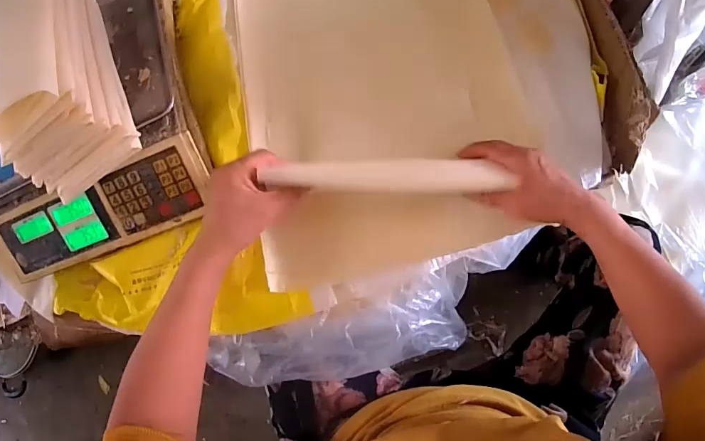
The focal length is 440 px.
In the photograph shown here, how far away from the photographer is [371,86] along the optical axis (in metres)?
0.510

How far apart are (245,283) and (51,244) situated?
0.849 feet

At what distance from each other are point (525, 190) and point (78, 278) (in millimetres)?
550

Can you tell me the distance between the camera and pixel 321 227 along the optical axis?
0.459 meters

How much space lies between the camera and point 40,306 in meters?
0.504

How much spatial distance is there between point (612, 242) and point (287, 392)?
0.413 m

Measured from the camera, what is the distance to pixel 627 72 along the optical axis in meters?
0.423

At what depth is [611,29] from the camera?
0.435 meters

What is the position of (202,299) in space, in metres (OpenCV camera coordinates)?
(-0.132, 0.075, 0.373)

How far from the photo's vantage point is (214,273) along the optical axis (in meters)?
0.380

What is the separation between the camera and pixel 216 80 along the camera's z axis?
19.68 inches

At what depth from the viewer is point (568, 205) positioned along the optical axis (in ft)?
1.215

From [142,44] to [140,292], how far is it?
291 mm

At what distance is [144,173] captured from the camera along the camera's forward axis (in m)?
0.443

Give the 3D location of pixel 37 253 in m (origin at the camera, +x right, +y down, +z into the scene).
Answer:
(-0.402, 0.065, 0.457)

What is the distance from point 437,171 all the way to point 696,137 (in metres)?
0.639

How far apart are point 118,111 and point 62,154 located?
0.241 ft

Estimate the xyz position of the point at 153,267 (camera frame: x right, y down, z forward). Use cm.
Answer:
(-23.1, 6.3, 47.5)
